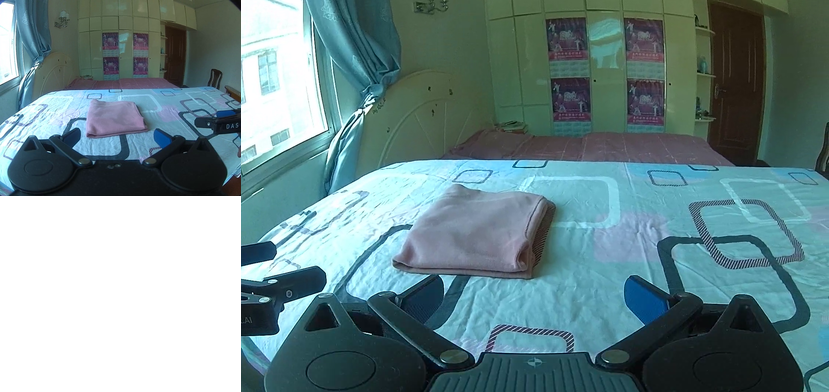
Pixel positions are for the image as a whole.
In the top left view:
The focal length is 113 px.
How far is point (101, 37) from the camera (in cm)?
233.8
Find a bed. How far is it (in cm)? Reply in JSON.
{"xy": [165, 105], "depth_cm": 64.4}
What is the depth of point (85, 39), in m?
2.322
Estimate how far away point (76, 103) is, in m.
0.671
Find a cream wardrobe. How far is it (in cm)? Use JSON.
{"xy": [120, 45], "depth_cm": 245.9}
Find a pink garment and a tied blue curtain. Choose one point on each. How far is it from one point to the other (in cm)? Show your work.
Pink garment: at (115, 118), depth ≈ 46.7 cm
Tied blue curtain: at (34, 37), depth ≈ 73.0 cm
Gap in the image plane ≈ 106.7 cm
Depth gap = 73.0 - 46.7 = 26.3 cm
Distance = √(gap in the image plane² + depth gap²) = √(106.7² + 26.3²) = 109.9 cm
